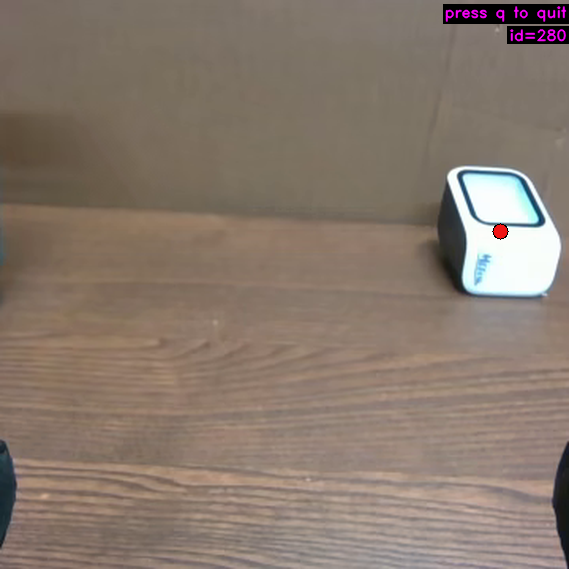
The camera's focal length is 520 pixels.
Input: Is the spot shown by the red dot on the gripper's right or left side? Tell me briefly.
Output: Looks like right.
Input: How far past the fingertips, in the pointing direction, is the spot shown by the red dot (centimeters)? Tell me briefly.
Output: 36.2 cm in the pointing direction.
